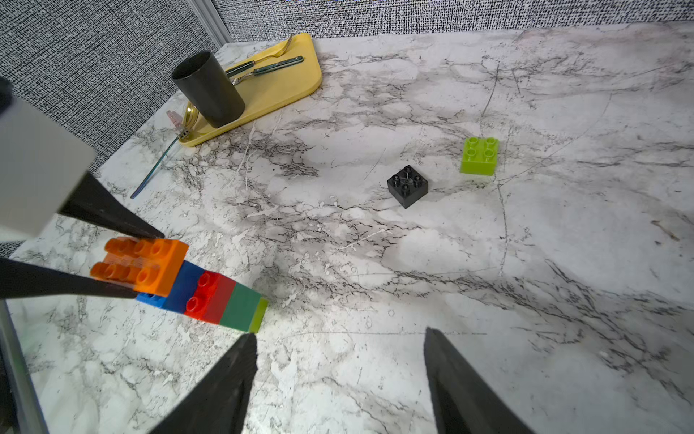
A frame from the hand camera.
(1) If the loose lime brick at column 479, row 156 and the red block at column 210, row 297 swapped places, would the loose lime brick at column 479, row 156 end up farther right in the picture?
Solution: no
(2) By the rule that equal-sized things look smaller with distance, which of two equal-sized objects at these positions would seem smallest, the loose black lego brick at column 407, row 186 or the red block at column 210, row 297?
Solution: the loose black lego brick
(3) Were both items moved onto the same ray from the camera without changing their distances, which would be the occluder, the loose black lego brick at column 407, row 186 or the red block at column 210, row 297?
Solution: the red block
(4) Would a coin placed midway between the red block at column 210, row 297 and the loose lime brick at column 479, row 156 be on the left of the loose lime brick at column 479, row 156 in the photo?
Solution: yes
